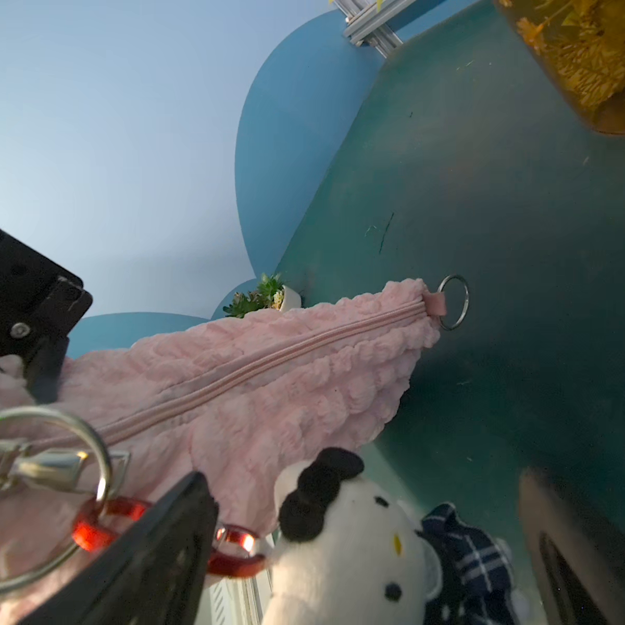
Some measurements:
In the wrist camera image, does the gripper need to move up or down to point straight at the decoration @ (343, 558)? down
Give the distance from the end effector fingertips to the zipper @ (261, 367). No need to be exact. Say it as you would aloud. eleven centimetres
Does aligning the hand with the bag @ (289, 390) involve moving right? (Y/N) N
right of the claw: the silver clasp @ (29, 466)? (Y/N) N
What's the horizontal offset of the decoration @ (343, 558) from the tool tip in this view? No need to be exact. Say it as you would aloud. one centimetre left
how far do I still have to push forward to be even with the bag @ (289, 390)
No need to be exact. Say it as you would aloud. nine centimetres
